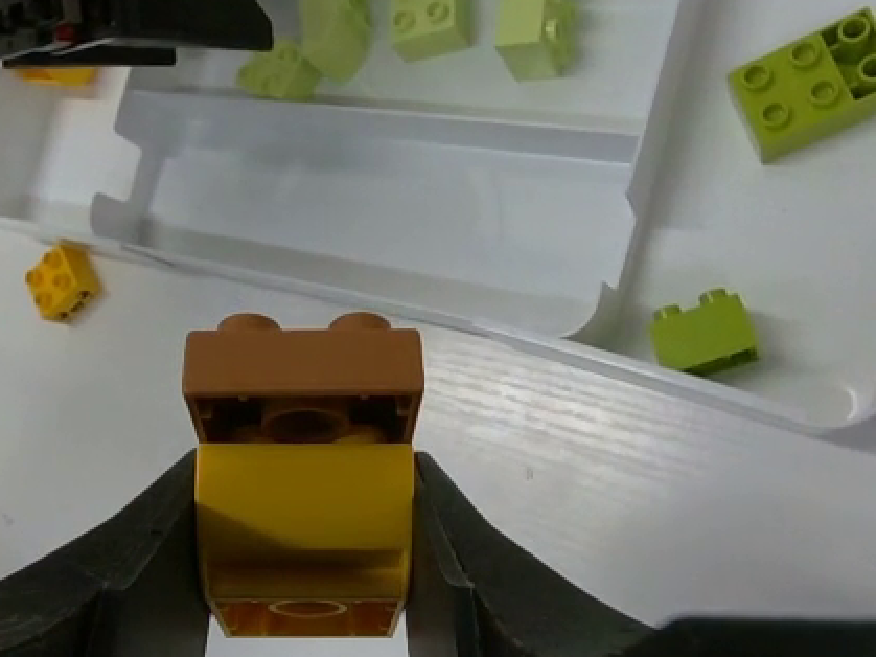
Which one is closer to the lens, the small darker green lego located at (701, 333) or the two-colour lego located at (300, 392), in this image?
=> two-colour lego
Compute the depth of the flat green lego located at (816, 78) in camera coordinates. Give it in millimeters. Digits only.
=> 280
What does the two-colour lego located at (300, 392) measure across? Give it in millimeters. Digits only.
=> 31
